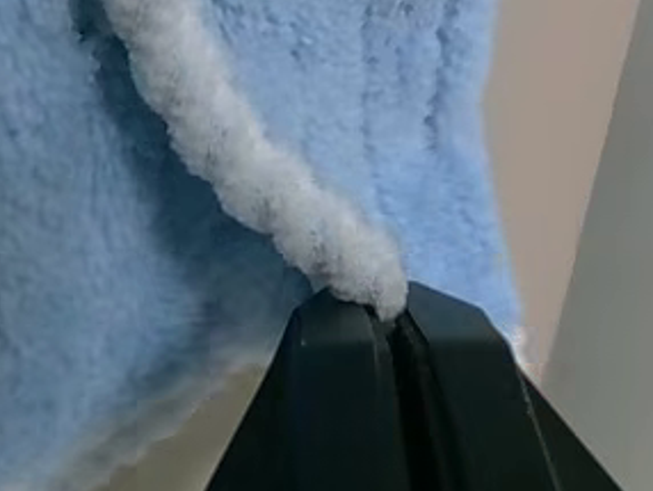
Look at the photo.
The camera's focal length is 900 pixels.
Looking at this photo, what's the depth of pixel (x=174, y=327) (m)?
0.097 meters.

Pixel (x=350, y=23) is how far from the camera (m)?
0.102 meters.

Depth to pixel (x=441, y=469), please. Measure in m.
0.067 meters.

Based on this photo, what's the distance between pixel (x=174, y=327) and pixel (x=65, y=261) (m)?
0.021 meters.

Are the camera and pixel (x=156, y=304) separated by more than 0.04 meters?
Yep.

i need the depth for pixel (x=65, y=261)
Measure in m.
0.078 meters.

